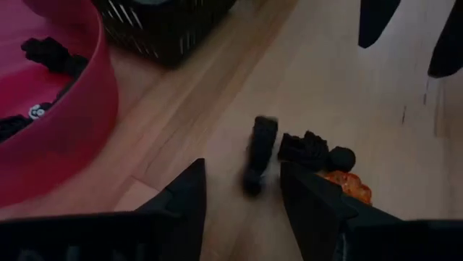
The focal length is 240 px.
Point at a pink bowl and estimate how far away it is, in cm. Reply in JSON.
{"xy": [65, 109], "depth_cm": 8.8}
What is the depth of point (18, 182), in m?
0.093
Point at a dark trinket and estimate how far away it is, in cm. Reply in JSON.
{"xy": [257, 151], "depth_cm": 10.7}
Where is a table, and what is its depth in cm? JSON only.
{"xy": [376, 115], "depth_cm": 13.1}
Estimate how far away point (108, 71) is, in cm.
11.4
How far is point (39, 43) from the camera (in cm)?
13.6
